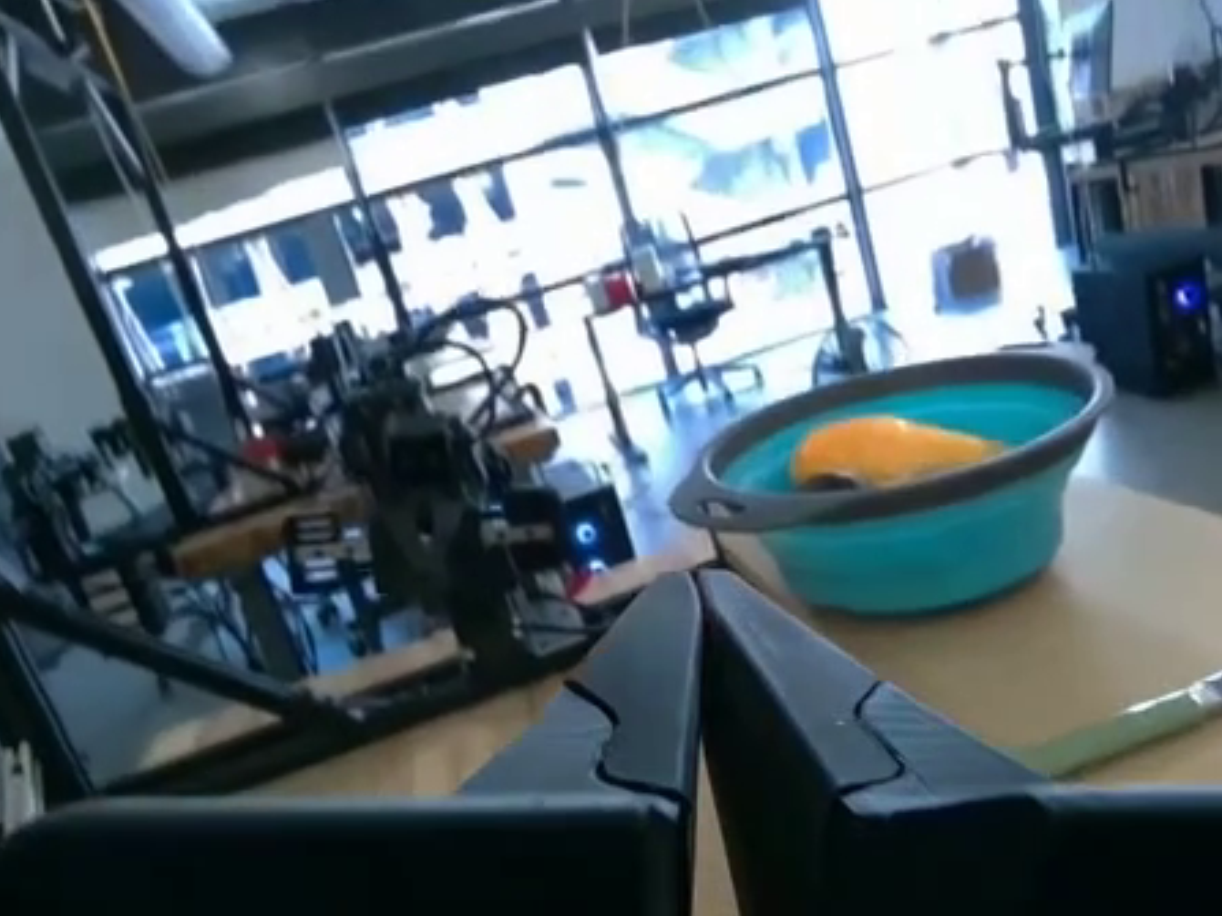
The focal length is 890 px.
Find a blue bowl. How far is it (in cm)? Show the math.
Pixel: (919, 545)
Edges: (683, 521), (1073, 466)
Size in the image = sqrt((1073 - 683)^2 + (521 - 466)^2) = 394 px
Real size ≈ 16.2 cm
Distance from the camera = focal length * real size / size in the image = 890 * 16.2 / 394 = 36.6 cm
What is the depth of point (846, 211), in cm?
488.1
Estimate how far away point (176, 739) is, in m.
0.879
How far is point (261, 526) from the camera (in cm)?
172.2
